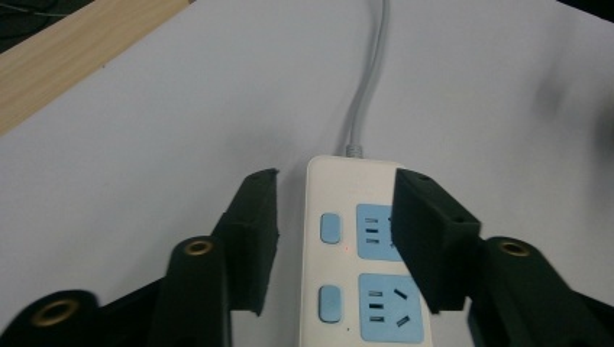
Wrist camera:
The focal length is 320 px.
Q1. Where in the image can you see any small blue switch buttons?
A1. x=330, y=226

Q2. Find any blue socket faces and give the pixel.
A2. x=384, y=288

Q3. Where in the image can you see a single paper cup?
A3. Not in frame

